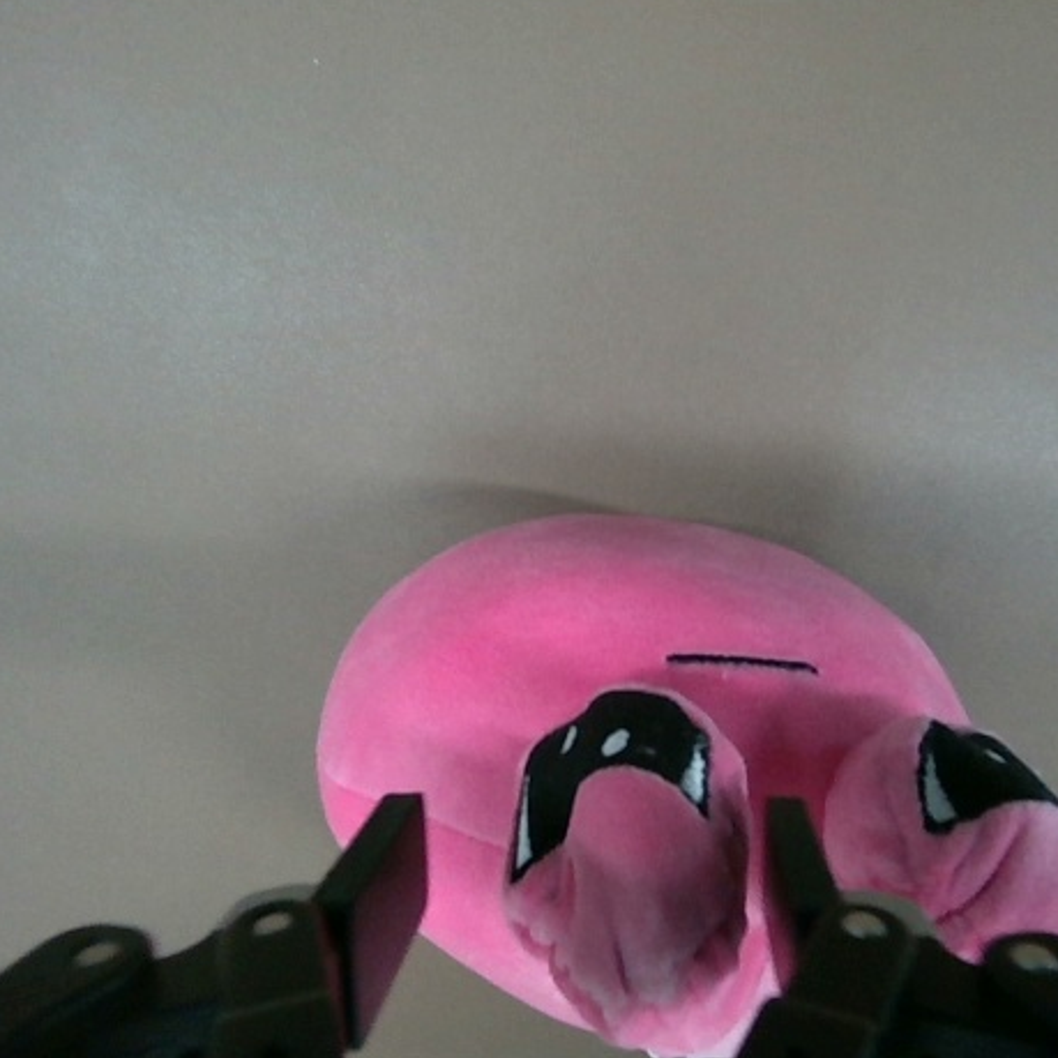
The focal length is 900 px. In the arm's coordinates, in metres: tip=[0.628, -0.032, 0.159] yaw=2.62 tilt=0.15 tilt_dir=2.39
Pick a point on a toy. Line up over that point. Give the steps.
Toy: at (505, 701)
Where the gripper would land: (591, 870)
Error right in the image ≈ -0.016 m
Error up in the image ≈ 0.020 m
Image right, in the arm's axes = (cos(yaw), sin(yaw)) = (cos(2.62), sin(2.62)) = (-0.867, 0.498)
Image up, in the arm's axes = (-sin(yaw), cos(yaw)) = (-0.498, -0.867)
Move = error right * image right + error up * image up = -0.016 * (-0.867, 0.498) + 0.020 * (-0.498, -0.867) = (0.004, -0.025) m
New position = tip + move = (0.628, -0.032) + (0.004, -0.025) = (0.632, -0.057) m
Length of the move = sqrt(0.004^2 + (-0.025)^2) = 0.025 m
Lined up before the move (within 0.02 m)? 0.025 >= 0.02, so no
